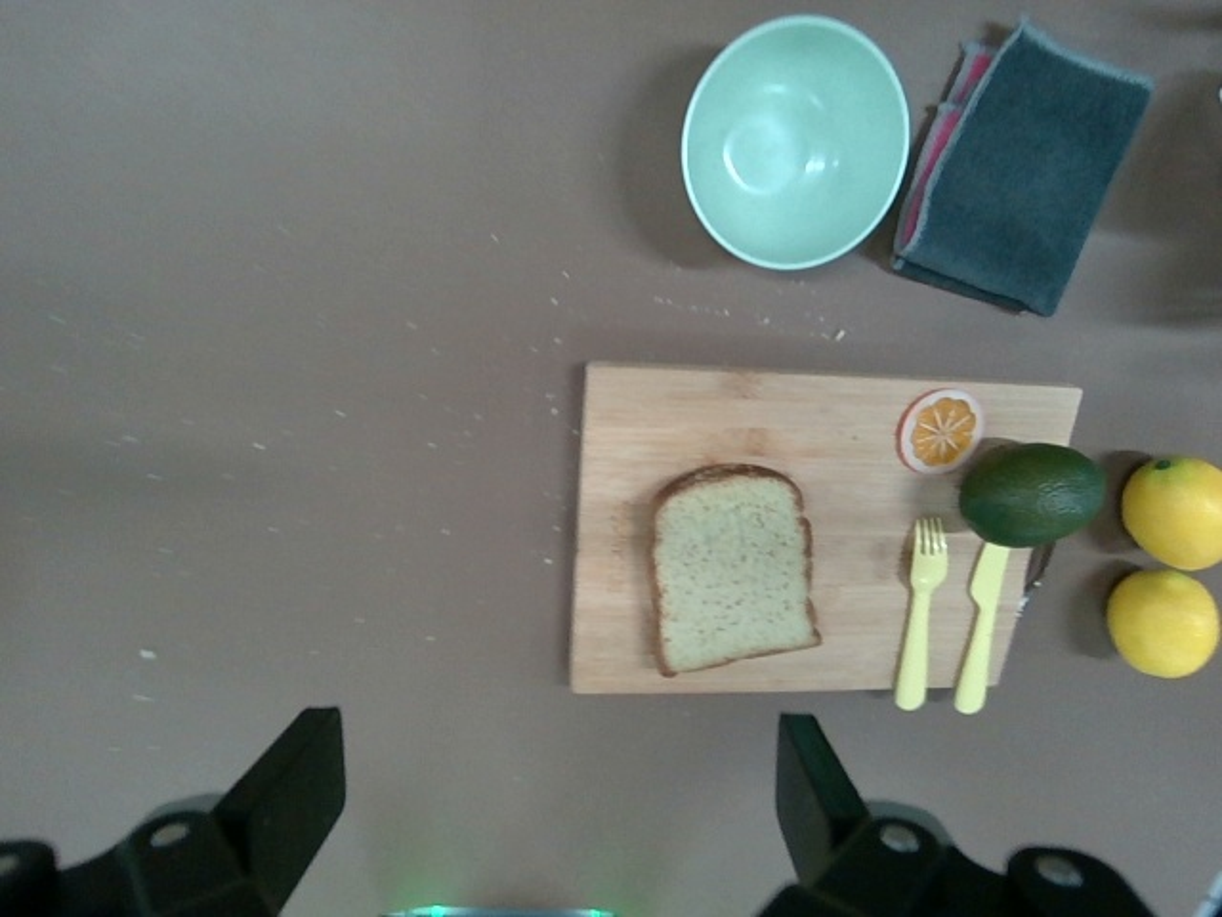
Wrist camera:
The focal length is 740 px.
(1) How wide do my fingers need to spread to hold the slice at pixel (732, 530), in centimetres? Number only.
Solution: 10.5
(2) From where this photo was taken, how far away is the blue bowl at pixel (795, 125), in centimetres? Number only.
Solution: 40.8
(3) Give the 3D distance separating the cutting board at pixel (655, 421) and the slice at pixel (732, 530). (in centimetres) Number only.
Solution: 8.7
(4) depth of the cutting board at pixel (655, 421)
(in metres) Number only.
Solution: 0.462
